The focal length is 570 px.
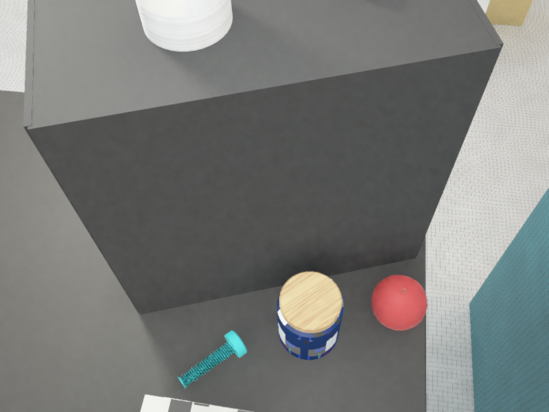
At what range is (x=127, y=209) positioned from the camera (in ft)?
2.03

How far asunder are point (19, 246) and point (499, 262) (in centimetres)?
109.6

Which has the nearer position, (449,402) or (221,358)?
(221,358)

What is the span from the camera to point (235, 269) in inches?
31.26

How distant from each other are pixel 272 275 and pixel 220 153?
0.31 metres

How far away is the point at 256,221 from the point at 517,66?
1.83 m

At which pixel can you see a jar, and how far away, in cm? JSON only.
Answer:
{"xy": [309, 315], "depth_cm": 71.9}

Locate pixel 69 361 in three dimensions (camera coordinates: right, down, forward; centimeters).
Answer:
(-29.5, 22.4, 81.9)

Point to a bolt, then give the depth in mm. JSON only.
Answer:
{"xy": [215, 358], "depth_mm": 788}

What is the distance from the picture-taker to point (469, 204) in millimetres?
1844

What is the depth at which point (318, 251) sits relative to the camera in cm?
80.2

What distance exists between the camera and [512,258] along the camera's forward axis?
1327 mm

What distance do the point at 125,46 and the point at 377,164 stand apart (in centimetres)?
29.9

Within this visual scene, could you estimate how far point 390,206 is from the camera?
0.74 m

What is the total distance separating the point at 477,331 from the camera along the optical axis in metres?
1.55

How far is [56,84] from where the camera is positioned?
1.695ft

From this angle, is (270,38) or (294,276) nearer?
(270,38)

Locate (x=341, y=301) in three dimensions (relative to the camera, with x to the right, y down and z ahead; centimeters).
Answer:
(8.6, 12.2, 73.0)

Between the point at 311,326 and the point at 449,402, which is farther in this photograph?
the point at 449,402
